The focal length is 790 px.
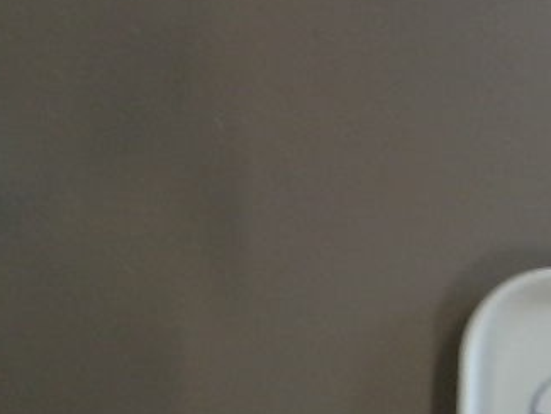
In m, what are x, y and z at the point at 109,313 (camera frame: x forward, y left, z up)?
(0.282, 0.059, -0.038)

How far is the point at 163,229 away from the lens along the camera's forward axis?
0.935 ft

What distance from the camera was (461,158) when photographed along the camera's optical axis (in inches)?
11.43

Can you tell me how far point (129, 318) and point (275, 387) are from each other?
0.189 ft

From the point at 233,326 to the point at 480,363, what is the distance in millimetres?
90

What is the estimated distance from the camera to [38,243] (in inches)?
11.16

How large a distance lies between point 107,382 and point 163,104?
101mm

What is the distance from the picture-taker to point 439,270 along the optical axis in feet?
0.939

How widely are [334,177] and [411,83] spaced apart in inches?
1.77

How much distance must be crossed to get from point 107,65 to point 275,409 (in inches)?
5.43

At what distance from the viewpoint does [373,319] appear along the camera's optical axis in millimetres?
284

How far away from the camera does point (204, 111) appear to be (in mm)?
289

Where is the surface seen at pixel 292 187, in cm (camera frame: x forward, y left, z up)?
(28.8, -0.6, 0.7)

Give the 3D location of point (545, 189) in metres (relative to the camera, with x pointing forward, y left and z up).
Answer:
(0.290, -0.100, 0.007)

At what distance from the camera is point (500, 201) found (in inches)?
11.38

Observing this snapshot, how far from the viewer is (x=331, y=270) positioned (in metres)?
0.285

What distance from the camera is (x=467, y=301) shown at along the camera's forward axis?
11.23 inches

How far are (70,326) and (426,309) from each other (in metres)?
0.128
